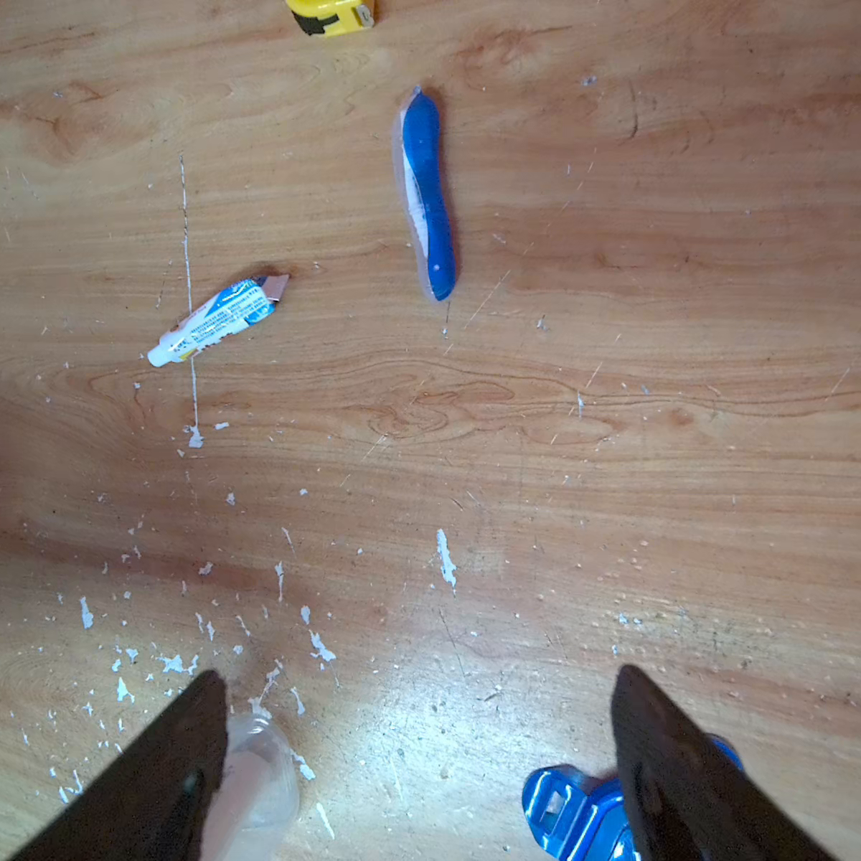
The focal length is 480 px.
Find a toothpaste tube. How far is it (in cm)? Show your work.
Location: (242, 303)
Endpoints: (148, 354), (287, 282)
Size in the image = √((287 − 148)² + (354 − 282)²) = 157 px
True size ≈ 9.9 cm
Distance = focal length × true size ÷ size in the image = 480 × 9.9 ÷ 157 = 30.3 cm
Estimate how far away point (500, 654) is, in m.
0.251
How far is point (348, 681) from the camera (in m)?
0.273
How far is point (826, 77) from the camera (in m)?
0.221
